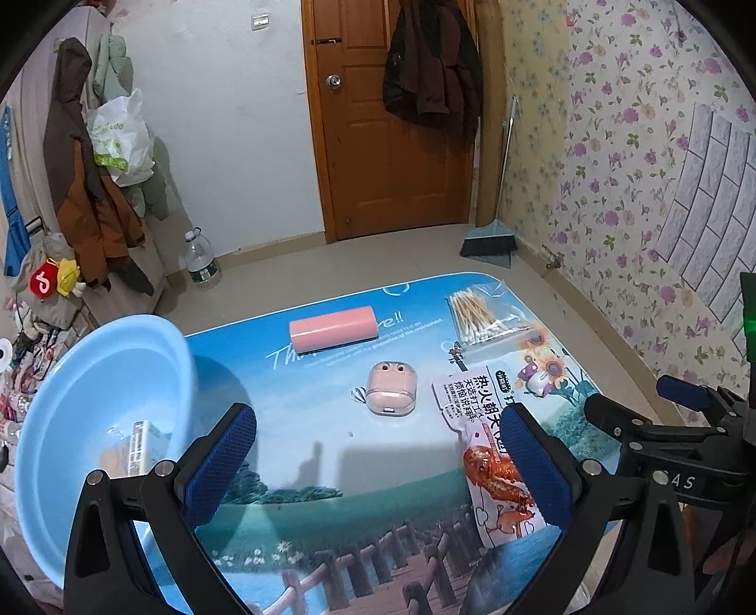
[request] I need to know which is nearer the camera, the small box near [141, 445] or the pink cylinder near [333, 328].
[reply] That would be the small box.
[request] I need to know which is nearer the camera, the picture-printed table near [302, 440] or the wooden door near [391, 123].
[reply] That would be the picture-printed table.
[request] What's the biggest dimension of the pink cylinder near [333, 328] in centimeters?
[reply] I make the pink cylinder near [333, 328] about 8.7 centimeters.
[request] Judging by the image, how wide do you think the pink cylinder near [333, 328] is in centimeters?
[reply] 3.5 centimeters, roughly.
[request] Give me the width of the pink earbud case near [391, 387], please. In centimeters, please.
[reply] 4.2 centimeters, roughly.
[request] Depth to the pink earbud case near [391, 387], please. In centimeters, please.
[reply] Depth: 22.5 centimeters.
